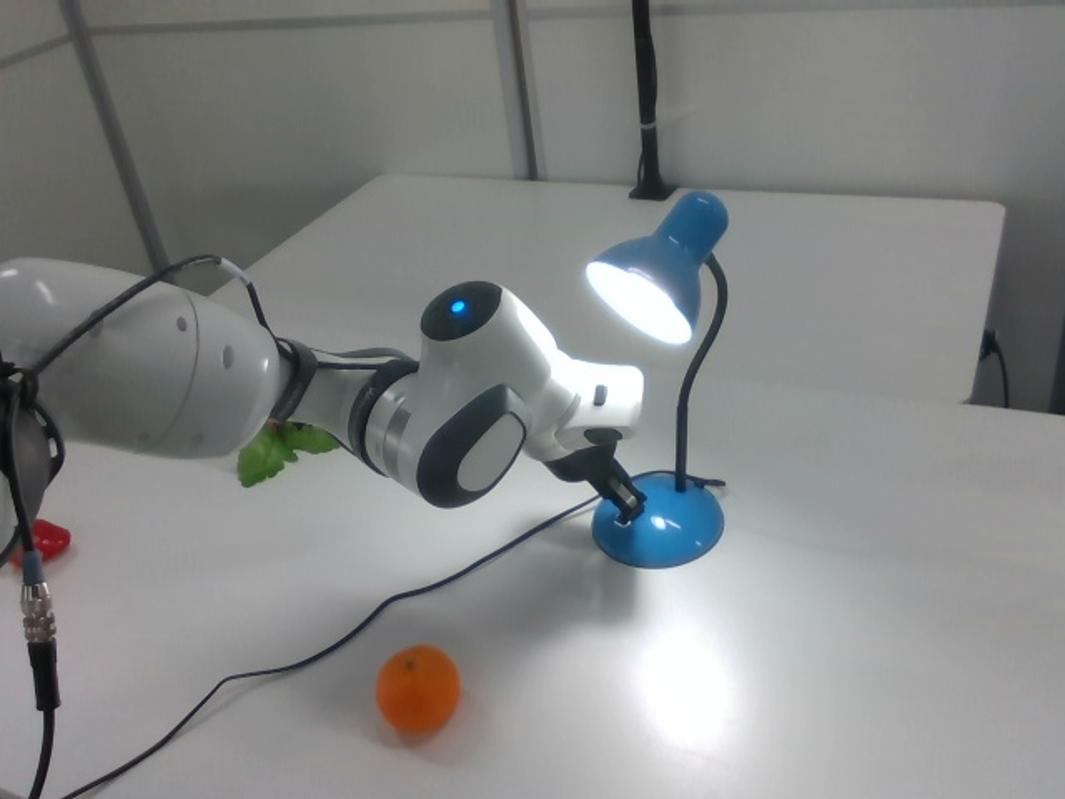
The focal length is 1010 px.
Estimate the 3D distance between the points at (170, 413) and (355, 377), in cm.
24.7
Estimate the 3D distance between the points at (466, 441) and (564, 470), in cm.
16.7
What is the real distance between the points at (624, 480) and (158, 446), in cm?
49.7
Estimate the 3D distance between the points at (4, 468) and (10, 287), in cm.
11.3
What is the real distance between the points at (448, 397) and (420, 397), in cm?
2.5
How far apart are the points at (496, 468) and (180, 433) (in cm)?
27.2
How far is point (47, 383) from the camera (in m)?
0.558
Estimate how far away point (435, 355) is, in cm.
78.5
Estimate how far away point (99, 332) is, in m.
0.572
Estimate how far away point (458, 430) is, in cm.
78.2
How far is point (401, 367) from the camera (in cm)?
85.1
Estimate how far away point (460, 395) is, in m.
0.784
